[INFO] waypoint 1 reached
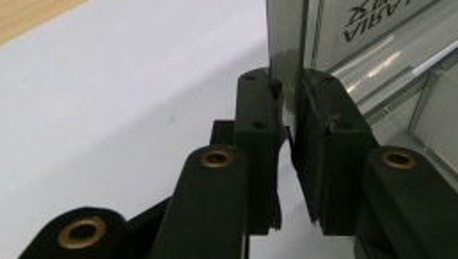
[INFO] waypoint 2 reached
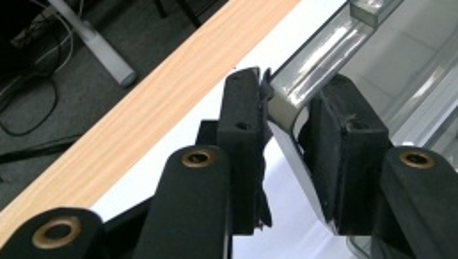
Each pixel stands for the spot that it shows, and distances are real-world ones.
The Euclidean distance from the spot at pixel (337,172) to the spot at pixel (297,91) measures 2.4 cm.
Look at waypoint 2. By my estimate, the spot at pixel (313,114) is 9.9 cm from the camera.
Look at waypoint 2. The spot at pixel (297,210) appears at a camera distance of 25.1 cm.
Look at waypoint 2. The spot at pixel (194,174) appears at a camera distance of 7.2 cm.
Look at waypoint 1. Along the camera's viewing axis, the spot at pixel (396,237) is 6.1 cm out.
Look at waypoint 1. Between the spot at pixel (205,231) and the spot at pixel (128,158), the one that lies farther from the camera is the spot at pixel (128,158).
